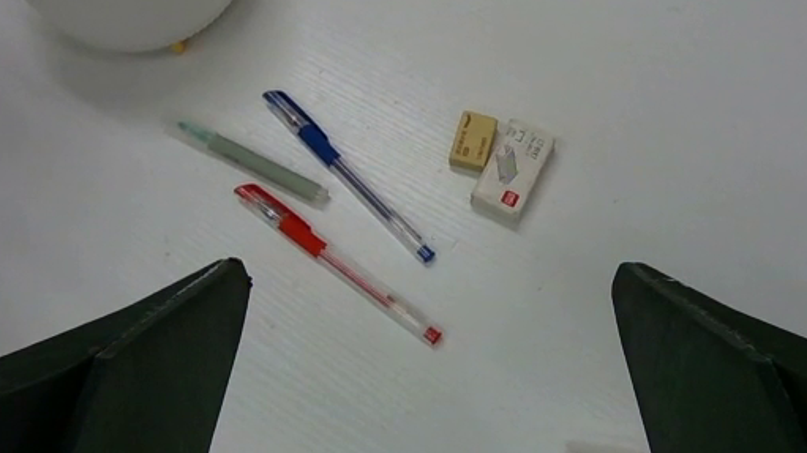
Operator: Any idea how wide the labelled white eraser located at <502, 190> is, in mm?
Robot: 29 millimeters
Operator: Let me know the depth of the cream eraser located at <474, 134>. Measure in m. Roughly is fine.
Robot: 0.37 meters
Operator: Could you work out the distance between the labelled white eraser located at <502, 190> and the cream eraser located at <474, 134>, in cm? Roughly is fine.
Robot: 4 centimeters
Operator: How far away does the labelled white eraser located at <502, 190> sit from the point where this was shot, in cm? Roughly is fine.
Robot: 35 centimeters
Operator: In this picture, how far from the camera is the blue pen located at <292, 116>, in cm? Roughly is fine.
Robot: 38 centimeters
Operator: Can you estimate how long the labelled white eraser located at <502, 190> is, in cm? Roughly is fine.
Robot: 6 centimeters
